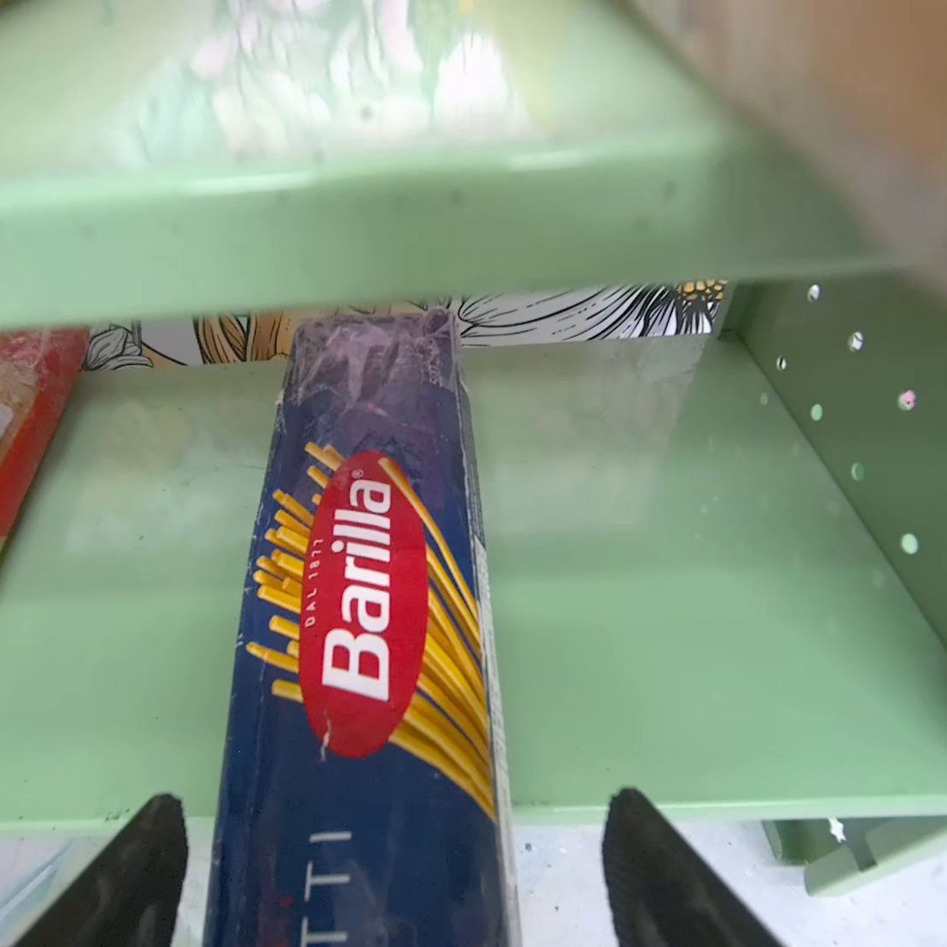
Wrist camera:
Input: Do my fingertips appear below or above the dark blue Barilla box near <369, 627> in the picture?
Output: below
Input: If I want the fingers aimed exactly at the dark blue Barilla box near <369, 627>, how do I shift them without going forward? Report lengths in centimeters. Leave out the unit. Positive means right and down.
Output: [-0.5, -0.1]
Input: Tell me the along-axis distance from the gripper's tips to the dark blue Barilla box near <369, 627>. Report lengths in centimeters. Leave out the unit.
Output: 4.8
